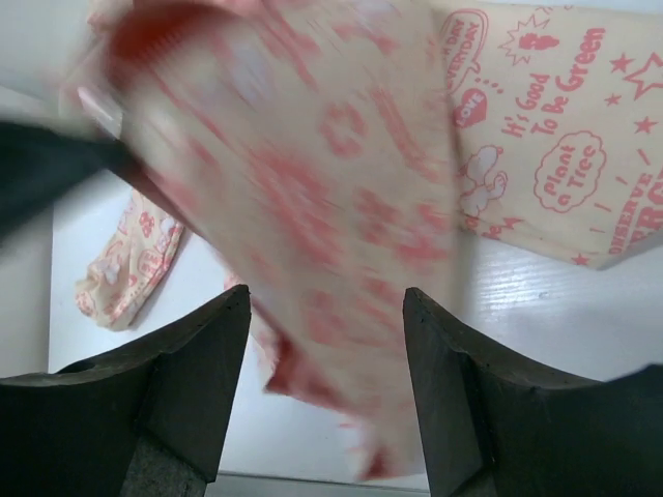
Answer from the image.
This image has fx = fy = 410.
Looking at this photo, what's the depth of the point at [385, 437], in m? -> 0.262 meters
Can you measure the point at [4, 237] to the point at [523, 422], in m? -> 0.190 meters
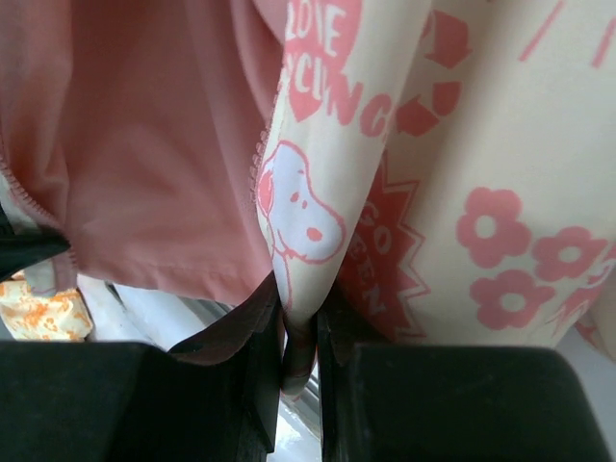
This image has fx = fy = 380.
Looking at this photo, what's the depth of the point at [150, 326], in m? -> 0.427 meters
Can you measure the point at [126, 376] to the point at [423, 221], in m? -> 0.082 meters
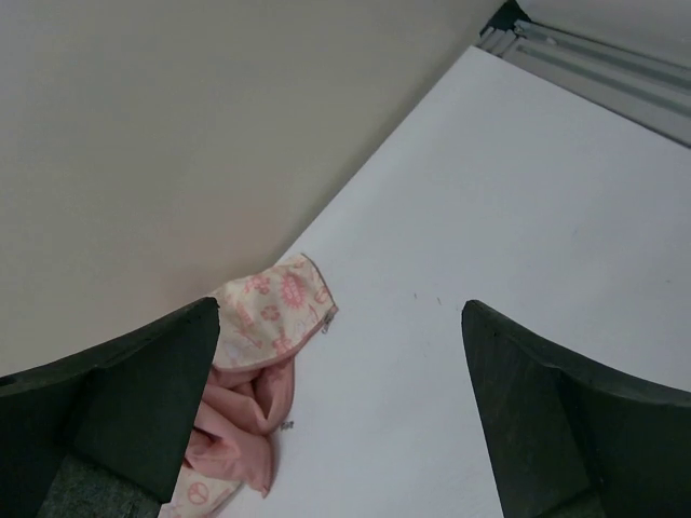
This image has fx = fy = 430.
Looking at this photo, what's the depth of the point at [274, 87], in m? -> 0.616 meters
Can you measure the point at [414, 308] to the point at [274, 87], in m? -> 0.376 meters
